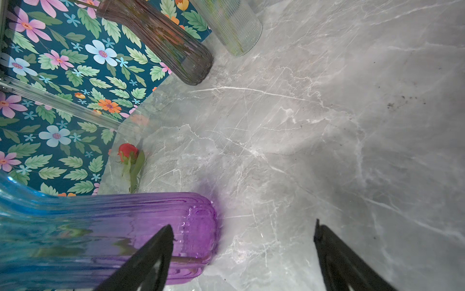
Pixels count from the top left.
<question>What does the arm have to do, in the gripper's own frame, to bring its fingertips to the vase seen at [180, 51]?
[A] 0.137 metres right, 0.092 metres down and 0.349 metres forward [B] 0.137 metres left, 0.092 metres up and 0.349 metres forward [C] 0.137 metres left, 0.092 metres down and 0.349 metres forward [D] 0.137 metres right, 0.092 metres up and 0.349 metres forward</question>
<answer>[B] 0.137 metres left, 0.092 metres up and 0.349 metres forward</answer>
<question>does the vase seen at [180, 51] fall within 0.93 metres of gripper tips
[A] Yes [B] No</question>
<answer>[A] Yes</answer>
